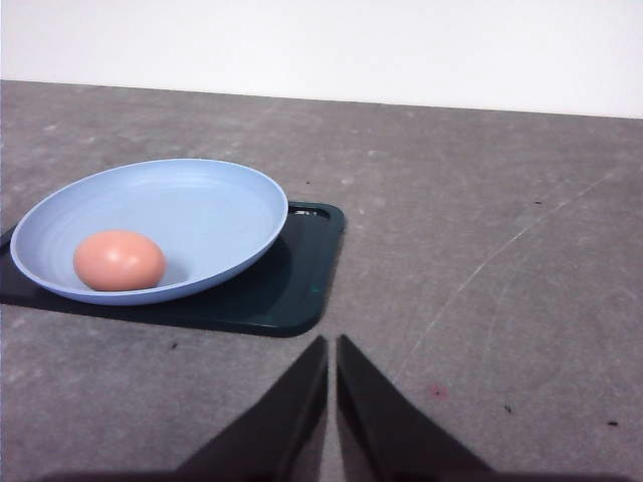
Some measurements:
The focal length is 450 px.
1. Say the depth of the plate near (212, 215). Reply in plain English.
The image puts the plate near (212, 215) at a depth of 0.398m.
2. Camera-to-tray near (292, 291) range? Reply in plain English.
Along the camera's viewing axis, the tray near (292, 291) is 0.317m out.
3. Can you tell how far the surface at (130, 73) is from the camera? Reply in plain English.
By my estimate, the surface at (130, 73) is 0.766m from the camera.
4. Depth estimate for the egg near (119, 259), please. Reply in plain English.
The egg near (119, 259) lies at roughly 0.284m from the camera.
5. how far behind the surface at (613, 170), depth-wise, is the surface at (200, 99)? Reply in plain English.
Subtracting the depth of the surface at (613, 170) from that of the surface at (200, 99) gives 0.206m.
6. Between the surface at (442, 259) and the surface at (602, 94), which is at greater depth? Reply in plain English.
Comparing the surface at (442, 259) with the surface at (602, 94), the object at greater depth is the surface at (602, 94).
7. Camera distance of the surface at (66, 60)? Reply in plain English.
The surface at (66, 60) is at a depth of 0.773m.
